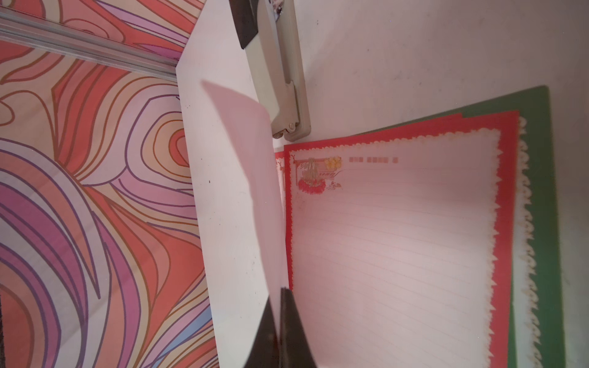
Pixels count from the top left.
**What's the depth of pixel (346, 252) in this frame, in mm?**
193

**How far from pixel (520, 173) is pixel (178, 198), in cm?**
54.2

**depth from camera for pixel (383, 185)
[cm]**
16.4

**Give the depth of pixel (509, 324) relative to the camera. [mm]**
118

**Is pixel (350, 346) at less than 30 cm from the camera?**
Yes

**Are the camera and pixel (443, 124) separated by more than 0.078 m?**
Yes

